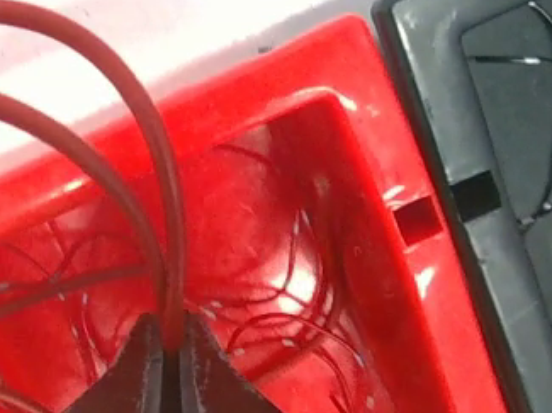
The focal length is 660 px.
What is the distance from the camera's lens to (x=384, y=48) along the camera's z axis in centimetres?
10.8

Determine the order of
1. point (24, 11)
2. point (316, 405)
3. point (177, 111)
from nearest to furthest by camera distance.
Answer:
1. point (177, 111)
2. point (24, 11)
3. point (316, 405)

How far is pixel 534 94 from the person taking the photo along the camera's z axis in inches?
7.52

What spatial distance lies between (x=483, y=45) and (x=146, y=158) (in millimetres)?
113

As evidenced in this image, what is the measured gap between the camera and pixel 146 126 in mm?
103

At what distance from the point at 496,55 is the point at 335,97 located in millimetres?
96

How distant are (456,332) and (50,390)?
0.117 meters

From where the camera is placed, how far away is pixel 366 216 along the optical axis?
0.388 ft

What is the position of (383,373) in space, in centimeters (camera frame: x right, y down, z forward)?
(2.9, 4.6, 18.7)

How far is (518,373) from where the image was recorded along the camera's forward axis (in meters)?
0.119

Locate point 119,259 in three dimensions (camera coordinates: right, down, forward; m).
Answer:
(-0.043, 0.014, 0.178)

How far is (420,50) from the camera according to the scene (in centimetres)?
10.6

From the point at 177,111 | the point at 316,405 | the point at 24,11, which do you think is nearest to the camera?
the point at 177,111

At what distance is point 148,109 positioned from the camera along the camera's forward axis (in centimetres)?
10.4

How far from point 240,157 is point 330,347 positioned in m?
0.061

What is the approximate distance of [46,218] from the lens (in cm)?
10.8

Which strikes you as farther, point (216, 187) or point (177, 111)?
point (216, 187)

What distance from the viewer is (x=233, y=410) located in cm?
8.8

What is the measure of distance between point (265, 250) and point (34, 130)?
7.1 centimetres

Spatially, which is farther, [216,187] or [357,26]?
[216,187]

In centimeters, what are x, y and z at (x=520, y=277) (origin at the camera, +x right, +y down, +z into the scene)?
(4.0, 1.2, 11.6)

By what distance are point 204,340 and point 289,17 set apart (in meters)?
0.097

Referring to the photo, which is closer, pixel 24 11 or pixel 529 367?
pixel 529 367
